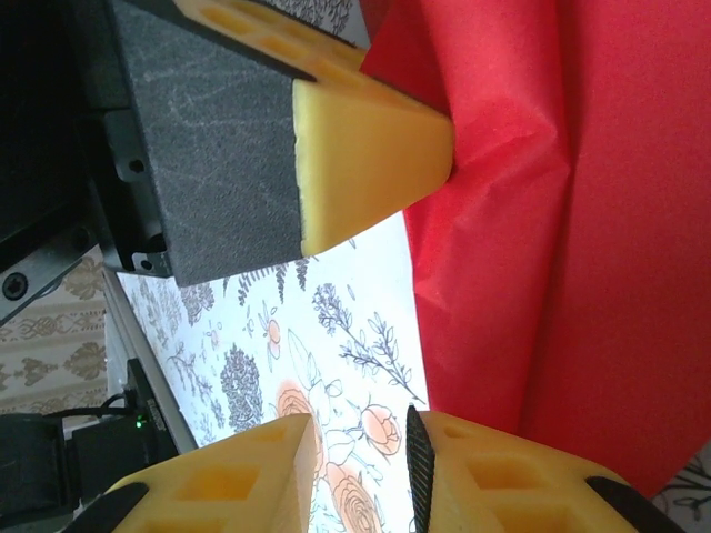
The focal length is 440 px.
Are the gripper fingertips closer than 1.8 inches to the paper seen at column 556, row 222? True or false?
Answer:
false
